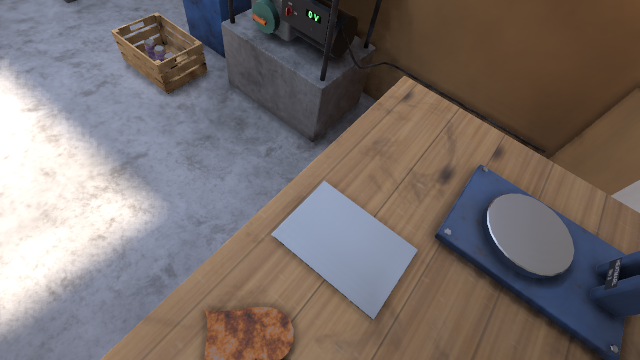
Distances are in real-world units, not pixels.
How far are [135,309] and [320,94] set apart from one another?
1.188 meters

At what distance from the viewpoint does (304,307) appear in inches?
17.82

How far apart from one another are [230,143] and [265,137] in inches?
7.61

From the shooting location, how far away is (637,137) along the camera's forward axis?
0.967 meters

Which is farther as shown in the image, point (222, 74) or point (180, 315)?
point (222, 74)

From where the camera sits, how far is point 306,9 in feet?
4.238

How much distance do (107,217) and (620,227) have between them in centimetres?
172.2

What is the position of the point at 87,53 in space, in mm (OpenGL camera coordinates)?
(-1431, 779, -1933)

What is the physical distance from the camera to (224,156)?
165.8 cm

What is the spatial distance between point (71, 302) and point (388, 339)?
1.314m

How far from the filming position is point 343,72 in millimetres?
1543

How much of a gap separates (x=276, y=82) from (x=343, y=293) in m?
1.381

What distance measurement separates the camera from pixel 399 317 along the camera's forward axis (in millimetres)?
463

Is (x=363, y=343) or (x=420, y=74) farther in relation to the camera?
(x=420, y=74)

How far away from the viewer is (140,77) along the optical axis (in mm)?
1884

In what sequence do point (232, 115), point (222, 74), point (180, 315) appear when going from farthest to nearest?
1. point (222, 74)
2. point (232, 115)
3. point (180, 315)

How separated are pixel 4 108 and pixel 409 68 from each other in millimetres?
2164

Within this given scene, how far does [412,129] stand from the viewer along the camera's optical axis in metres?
0.679

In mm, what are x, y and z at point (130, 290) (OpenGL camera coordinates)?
(-755, -440, -1251)

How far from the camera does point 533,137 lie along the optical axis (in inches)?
61.90

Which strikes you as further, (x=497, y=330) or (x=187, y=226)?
(x=187, y=226)

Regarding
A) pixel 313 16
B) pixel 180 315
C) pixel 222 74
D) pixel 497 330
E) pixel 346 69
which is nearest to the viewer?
pixel 180 315

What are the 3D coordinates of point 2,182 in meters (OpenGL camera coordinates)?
(-1.435, -0.011, -1.419)
